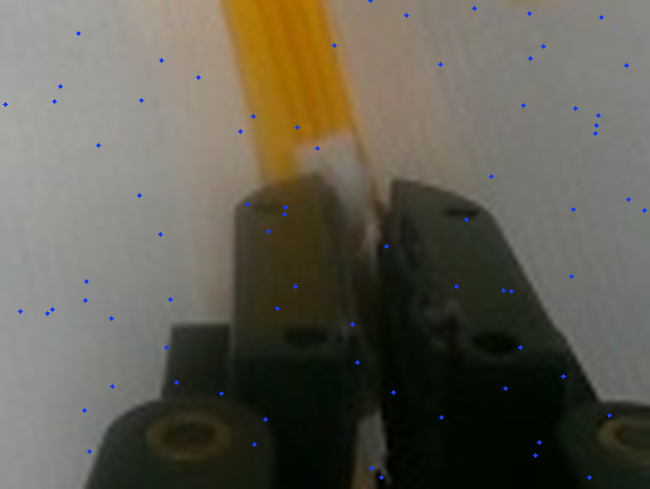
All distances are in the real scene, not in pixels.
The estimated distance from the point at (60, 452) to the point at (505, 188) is 0.055 m.
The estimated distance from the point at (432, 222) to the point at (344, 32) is 0.023 m.
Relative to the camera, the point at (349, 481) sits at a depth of 0.077 m.
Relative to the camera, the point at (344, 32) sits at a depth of 0.103 m.
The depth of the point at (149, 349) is 0.098 m.
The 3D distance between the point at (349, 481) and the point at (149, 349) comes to 0.028 m.
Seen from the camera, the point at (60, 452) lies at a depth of 0.107 m.
